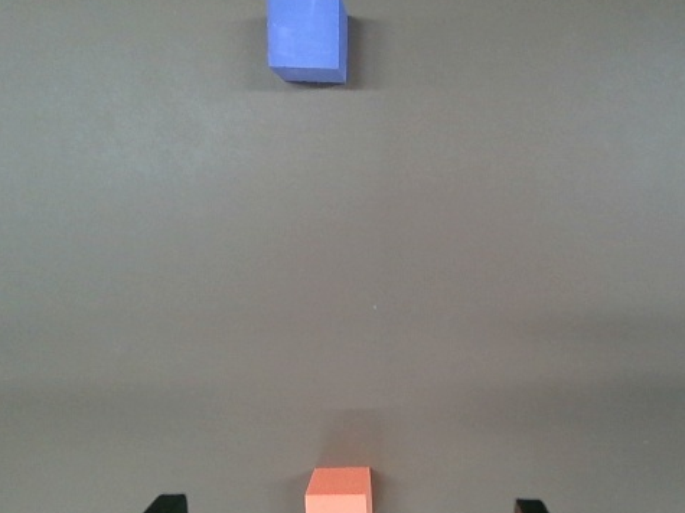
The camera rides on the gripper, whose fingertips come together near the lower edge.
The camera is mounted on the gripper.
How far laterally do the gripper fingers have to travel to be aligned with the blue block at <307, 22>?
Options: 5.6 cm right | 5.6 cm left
5.6 cm left
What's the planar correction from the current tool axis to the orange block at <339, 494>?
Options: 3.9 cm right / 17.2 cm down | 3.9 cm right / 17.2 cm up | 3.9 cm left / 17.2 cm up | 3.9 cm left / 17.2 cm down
3.9 cm left / 17.2 cm down
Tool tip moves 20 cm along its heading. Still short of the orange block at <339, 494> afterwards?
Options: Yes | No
Yes
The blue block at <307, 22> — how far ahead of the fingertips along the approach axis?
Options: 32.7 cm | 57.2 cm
32.7 cm
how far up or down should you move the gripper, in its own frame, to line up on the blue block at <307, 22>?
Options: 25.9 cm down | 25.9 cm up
25.9 cm up
